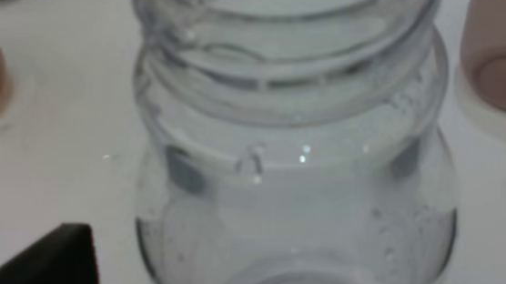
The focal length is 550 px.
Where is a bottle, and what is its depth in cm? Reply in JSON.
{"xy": [298, 199], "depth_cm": 23.7}
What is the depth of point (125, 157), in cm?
25.9
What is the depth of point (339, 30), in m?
0.32
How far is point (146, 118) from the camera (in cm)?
27.5
